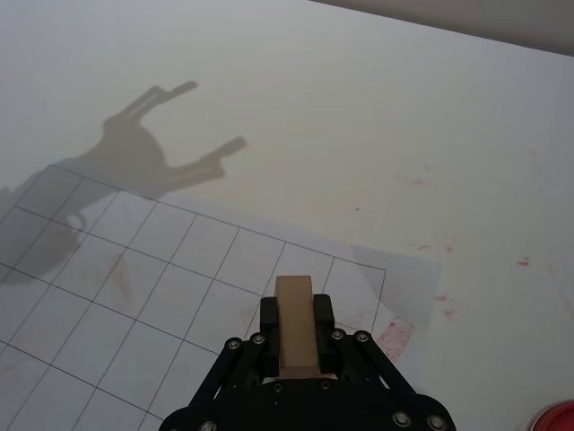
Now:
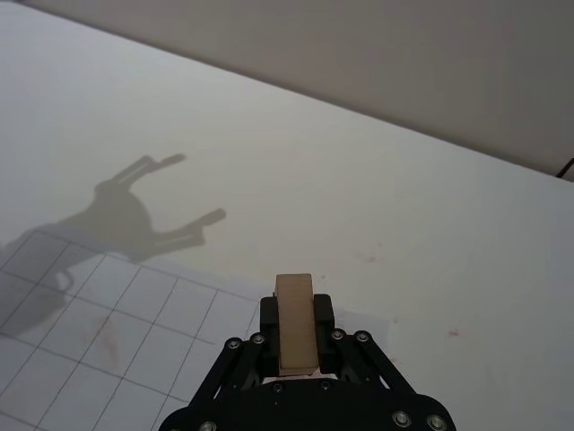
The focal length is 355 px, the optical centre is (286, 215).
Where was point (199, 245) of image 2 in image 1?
[218, 178]
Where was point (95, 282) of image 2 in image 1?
[108, 219]
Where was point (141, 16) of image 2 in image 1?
out of view
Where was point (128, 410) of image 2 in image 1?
[142, 352]
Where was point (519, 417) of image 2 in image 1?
out of view
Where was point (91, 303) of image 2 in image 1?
[104, 240]
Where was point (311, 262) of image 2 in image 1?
[346, 197]
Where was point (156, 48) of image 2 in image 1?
out of view
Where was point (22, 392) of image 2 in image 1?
[37, 329]
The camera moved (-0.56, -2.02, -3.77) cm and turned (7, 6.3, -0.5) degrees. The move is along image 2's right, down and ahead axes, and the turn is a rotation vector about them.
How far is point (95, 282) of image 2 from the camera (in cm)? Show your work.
Same point in image 1: (108, 219)
Lens distortion: small
Corrected for the turn = (108, 219) rotated by (-7, -6.3, 0.5) degrees = (54, 263)
Disparity in x = 54 − 95 = -41 px
Pixels from centre = 54 − 286 = -232 px
Depth = (focal length × move right − pixels from centre × move ahead) ÷ disparity = (355 × (-0.56) − (-232) × (-3.77)) ÷ (-41) = (-198.8 − 874.64) ÷ (-41) = -1073.44 ÷ (-41) = 26.2 cm
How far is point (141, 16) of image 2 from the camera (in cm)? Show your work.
Same point in image 1: out of view, so can't triangulate
Depth ≈ 43.9 cm
